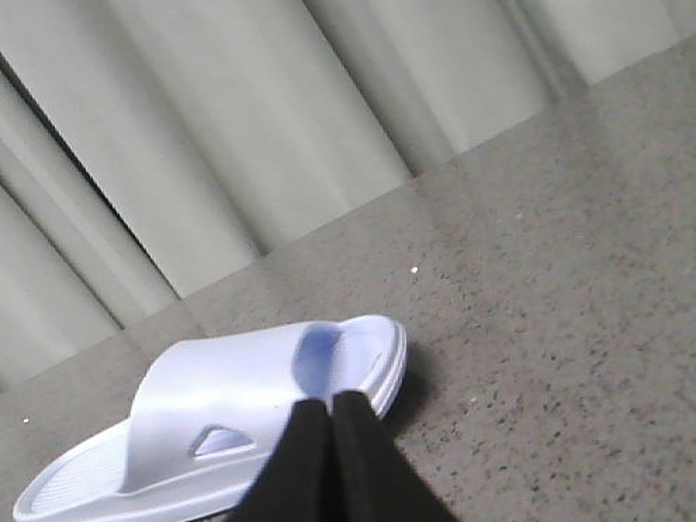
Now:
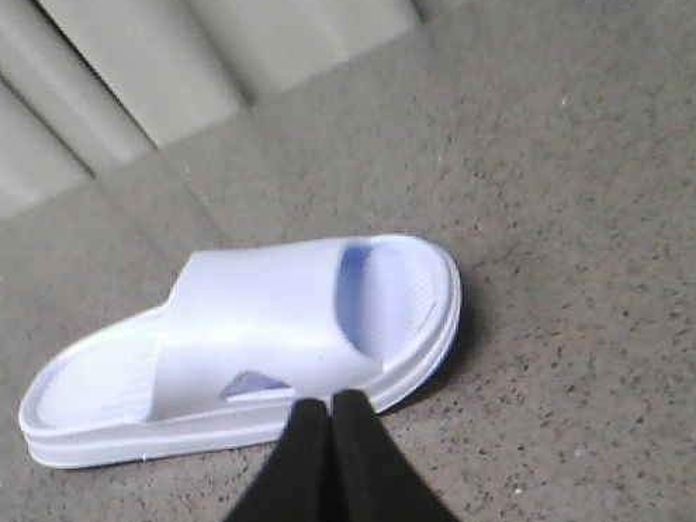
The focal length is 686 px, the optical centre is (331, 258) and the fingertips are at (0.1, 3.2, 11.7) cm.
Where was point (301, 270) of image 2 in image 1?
[267, 345]
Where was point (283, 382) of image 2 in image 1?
[245, 435]
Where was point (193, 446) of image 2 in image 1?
[165, 520]
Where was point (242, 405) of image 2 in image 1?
[209, 465]
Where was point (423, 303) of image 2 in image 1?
[373, 358]
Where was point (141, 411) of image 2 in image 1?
[118, 483]
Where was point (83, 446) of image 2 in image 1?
out of view
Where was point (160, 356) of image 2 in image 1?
[136, 419]
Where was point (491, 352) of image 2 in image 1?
[438, 405]
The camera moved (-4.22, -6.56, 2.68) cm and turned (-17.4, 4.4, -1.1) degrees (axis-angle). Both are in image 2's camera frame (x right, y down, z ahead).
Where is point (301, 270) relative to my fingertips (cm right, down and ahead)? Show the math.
Same point in image 1: (267, 345)
Lens distortion: small
Corrected for the turn = (267, 345) rotated by (17.4, -4.4, 1.1) degrees = (213, 133)
Parallax in y = 133 - 270 = -137 px
Pixels from centre = 133 - 258 = -125 px
Depth = (focal length · move down - pixels from centre · move ahead) / parallax = (686 · (-6.56) - (-125) · 2.68) / (-137) = (-4500.16 - (-335)) / (-137) = -4165.16 / (-137) = 30.4 cm
Right of the camera = (x - centre x) · depth / focal length = (301 - 331) · 30.4 / 686 = -1.3 cm
Down from the camera = (y - centre y) · depth / focal length = (270 - 258) · 30.4 / 686 = 0.5 cm
Offset = (right, down, depth) - fingertips = (-1.3, 0.5, 30.4) - (0.1, 3.2, 11.7) = (-1.4, -2.7, 18.7) cm
If I closed now, would that point be between the fingertips? no
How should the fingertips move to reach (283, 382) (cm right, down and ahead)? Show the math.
Same point in image 1: (245, 435)
Lens distortion: small
Corrected for the turn = (245, 435) rotated by (17.4, -4.4, 1.1) degrees = (193, 221)
Parallax in y = 221 - 382 = -161 px
Pixels from centre = 221 - 258 = -37 px
Depth = (focal length · move down - pixels from centre · move ahead) / parallax = (686 · (-6.56) - (-37) · 2.68) / (-161) = (-4500.16 - (-99.16)) / (-161) = -4401 / (-161) = 27.3 cm
Right of the camera = (x - centre x) · depth / focal length = (283 - 331) · 27.3 / 686 = -1.9 cm
Down from the camera = (y - centre y) · depth / focal length = (382 - 258) · 27.3 / 686 = 4.9 cm
Offset = (right, down, depth) - fingertips = (-1.9, 4.9, 27.3) - (0.1, 3.2, 11.7) = (-2.0, 1.7, 15.6) cm
If I closed now, would that point be between the fingertips? no
